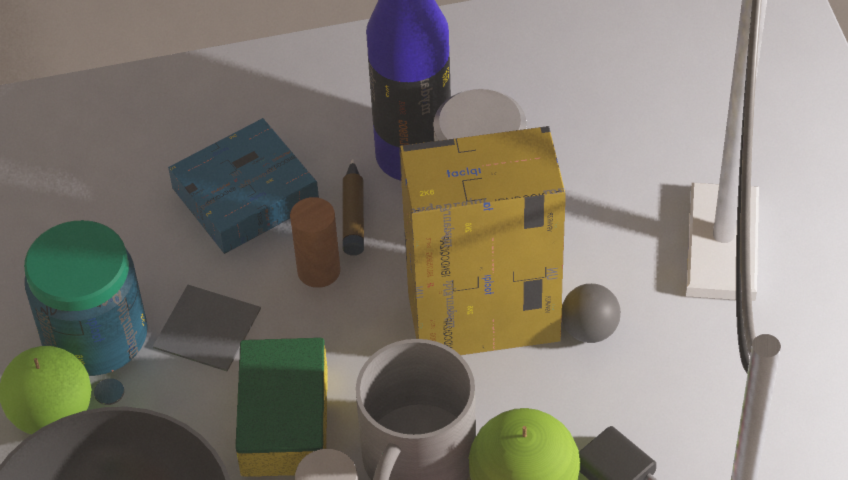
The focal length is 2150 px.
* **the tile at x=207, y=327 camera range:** 1.57 m
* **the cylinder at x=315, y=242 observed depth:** 1.55 m
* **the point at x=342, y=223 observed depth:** 1.63 m
